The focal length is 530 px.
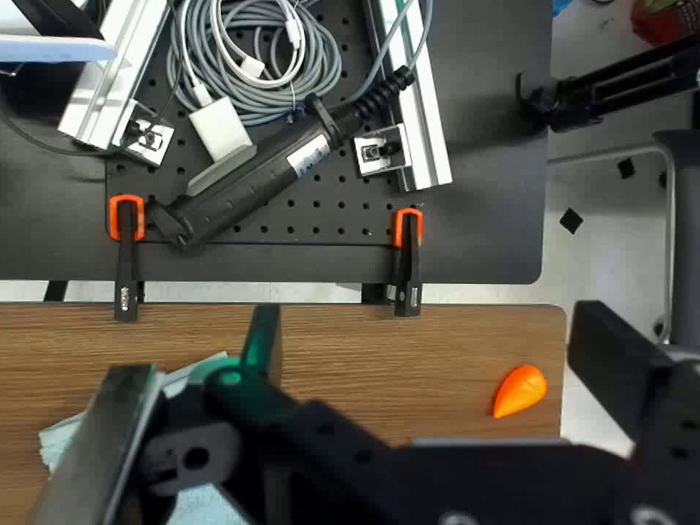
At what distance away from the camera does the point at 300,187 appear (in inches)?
20.55

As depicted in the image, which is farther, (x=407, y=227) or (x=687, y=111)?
(x=687, y=111)

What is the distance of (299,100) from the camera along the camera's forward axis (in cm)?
50.4

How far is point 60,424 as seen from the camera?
46.6 centimetres

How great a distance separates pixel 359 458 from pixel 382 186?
0.48m

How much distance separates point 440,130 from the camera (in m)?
0.53

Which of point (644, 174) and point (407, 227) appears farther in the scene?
point (644, 174)

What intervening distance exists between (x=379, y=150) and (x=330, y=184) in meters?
0.06

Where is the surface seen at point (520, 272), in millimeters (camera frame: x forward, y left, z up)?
(602, -191, -11)

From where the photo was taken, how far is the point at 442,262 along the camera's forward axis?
0.57 metres

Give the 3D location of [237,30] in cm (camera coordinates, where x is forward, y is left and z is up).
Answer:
(49.6, 10.5, 21.6)

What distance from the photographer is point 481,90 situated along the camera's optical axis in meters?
0.57

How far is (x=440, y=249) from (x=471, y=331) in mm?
98

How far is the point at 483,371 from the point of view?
592mm

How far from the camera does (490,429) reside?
59.8 cm

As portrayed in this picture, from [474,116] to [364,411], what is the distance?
1.092 feet

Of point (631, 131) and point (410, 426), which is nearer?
point (410, 426)

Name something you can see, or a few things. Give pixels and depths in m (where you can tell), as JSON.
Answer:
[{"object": "towel", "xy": [205, 507]}, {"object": "black desk", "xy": [477, 240], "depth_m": 0.583}]
